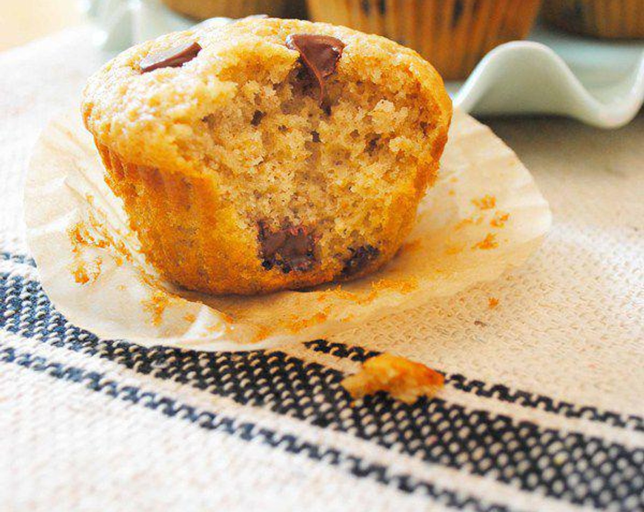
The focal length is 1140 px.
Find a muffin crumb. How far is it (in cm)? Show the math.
Pixel: (394, 379)
Endpoints: (342, 379), (444, 379)
Size in the image = 444 − 342 = 102 px
Actual size ≈ 1.8 cm
Distance = focal length × actual size ÷ size in the image = 1140 × 1.8 ÷ 102 = 20.1 cm
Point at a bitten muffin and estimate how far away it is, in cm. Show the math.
Pixel: (268, 150)
Endpoints: (100, 152), (440, 150)
Size in the image = √((440 − 100)² + (152 − 150)²) = 340 px
Actual size ≈ 6.8 cm
Distance = focal length × actual size ÷ size in the image = 1140 × 6.8 ÷ 340 = 22.8 cm
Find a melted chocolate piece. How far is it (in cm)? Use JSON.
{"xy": [317, 55], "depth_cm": 22.2}
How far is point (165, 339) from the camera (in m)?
0.21
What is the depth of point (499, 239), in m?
0.24
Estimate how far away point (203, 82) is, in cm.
21.2
